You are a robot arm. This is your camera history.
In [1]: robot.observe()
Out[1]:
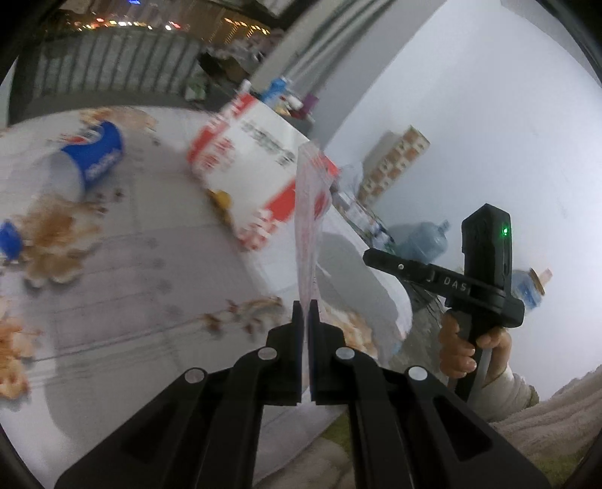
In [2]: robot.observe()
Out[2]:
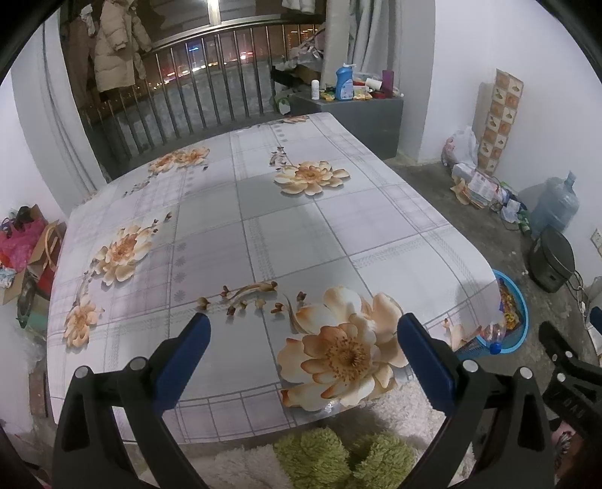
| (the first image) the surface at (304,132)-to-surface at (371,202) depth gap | 50.1 centimeters |
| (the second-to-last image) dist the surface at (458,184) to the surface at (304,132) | 113.0 centimeters |
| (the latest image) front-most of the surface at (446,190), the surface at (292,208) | the surface at (292,208) |
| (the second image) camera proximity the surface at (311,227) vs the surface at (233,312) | the surface at (233,312) |
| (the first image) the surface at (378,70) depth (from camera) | 99.0 centimeters |
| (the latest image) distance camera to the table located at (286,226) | 27.5 centimeters |
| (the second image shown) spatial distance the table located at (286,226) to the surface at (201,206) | 13.9 centimeters |
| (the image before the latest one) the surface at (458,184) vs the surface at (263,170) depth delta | 107.6 centimeters |
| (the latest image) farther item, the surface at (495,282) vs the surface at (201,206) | the surface at (201,206) |
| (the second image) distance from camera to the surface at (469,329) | 17.8 centimeters |
